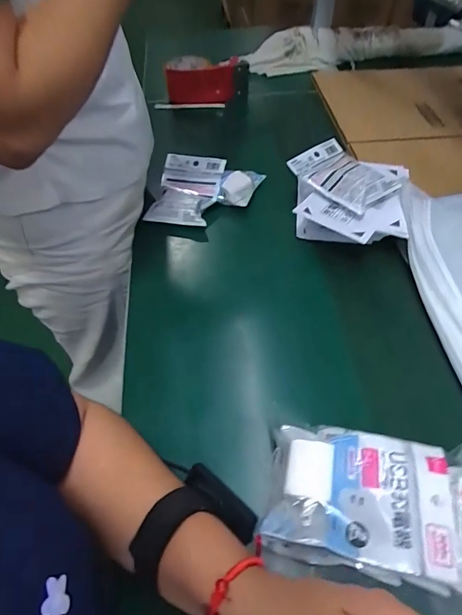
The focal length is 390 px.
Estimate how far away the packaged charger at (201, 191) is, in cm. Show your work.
Opposite edges: (163, 167), (265, 178)
Physical size ≈ 15.9 cm
Size in pixels = √((265 − 163)² + (178 − 167)²) = 103 px
Distance = focal length × physical size ÷ size in pixels = 390 × 15.9 ÷ 103 = 60.2 cm
